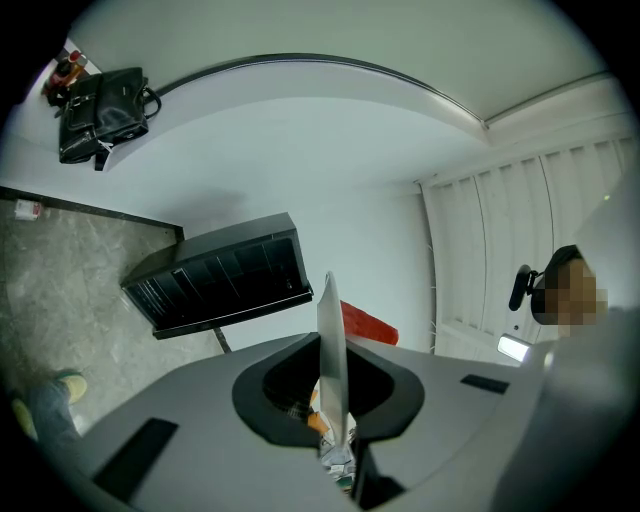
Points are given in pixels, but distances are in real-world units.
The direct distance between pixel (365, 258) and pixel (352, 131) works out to 123.5 cm.
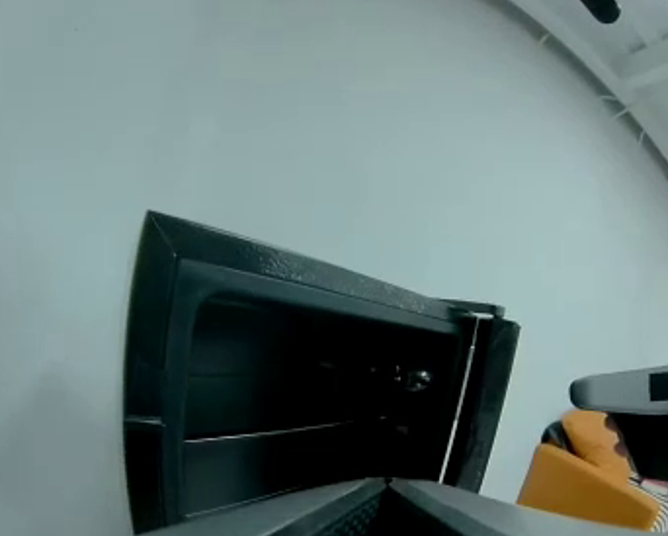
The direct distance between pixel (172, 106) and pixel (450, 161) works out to 96.9 cm.
